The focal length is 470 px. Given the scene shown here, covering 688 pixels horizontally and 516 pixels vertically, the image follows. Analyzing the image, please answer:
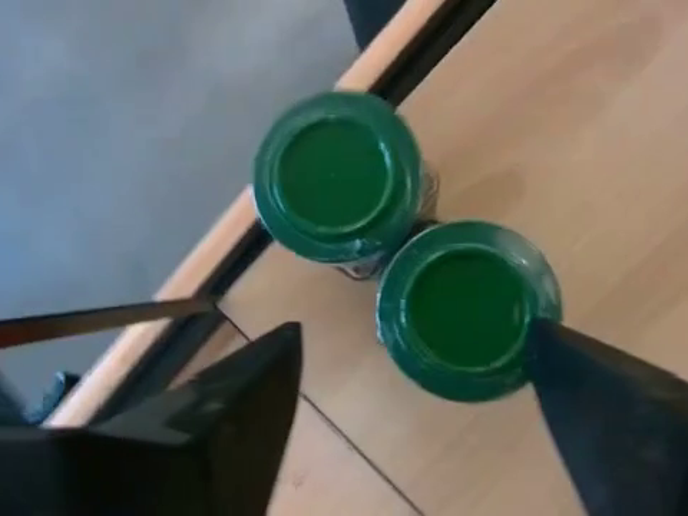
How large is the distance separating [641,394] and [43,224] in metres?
1.378

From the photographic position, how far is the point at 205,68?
112.8 centimetres

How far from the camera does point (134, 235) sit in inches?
44.85

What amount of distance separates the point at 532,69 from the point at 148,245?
3.529 ft

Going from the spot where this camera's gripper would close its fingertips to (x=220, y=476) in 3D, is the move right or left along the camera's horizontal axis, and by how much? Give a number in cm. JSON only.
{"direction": "left", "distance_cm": 3.3}

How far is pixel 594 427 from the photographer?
7.7 cm

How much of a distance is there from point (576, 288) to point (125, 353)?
241mm

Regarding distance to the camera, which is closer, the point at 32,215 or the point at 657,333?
the point at 657,333

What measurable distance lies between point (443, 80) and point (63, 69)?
4.238 feet

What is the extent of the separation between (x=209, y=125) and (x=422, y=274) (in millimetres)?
1113

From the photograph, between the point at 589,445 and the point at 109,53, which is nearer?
the point at 589,445

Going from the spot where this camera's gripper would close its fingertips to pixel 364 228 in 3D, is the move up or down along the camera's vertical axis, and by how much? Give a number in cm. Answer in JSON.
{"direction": "up", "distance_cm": 2.7}

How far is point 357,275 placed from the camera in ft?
0.703

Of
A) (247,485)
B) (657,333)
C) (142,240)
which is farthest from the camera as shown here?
(142,240)

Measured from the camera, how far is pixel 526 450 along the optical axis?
204 mm

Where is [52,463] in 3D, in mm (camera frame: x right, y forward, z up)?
(-22, 37, -16)

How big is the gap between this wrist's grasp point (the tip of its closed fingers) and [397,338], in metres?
0.003

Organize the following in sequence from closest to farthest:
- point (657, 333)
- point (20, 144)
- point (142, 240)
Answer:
point (657, 333), point (142, 240), point (20, 144)

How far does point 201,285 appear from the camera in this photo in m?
0.230

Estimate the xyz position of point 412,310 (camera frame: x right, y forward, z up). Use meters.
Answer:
(0.016, 0.107, -0.012)

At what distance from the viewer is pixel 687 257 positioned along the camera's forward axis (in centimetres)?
19.6

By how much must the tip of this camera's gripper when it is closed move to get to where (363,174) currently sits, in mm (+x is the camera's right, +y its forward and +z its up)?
(-11, 2, 40)

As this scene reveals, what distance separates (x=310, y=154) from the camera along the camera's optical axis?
0.373 feet

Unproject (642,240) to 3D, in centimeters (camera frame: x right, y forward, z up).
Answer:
(13.4, 19.9, 0.8)

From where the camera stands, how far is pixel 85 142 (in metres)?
1.176

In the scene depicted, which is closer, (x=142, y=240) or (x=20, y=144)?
(x=142, y=240)

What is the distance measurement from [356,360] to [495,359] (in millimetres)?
122
